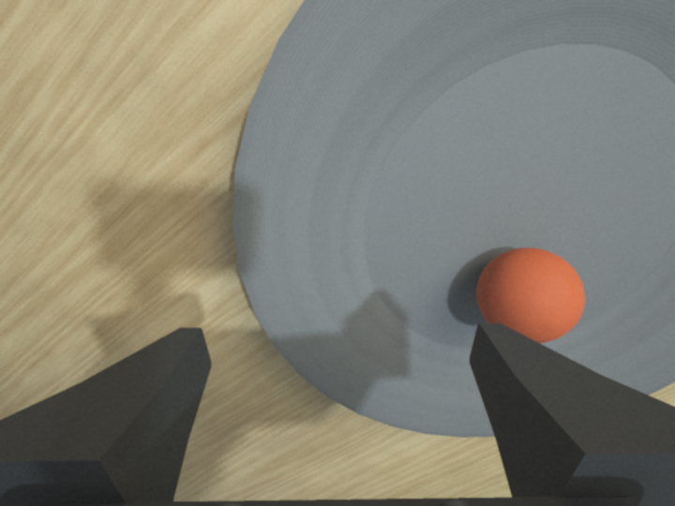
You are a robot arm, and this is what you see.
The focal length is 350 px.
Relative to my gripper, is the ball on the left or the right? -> right
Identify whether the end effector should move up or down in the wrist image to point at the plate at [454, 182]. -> up
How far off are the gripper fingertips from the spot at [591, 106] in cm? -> 12.8 cm
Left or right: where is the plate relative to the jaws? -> right
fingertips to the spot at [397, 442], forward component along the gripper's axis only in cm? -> 6.4 cm
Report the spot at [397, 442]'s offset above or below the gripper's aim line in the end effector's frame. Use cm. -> down by 15.4 cm
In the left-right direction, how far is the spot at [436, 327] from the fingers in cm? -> right by 5.1 cm
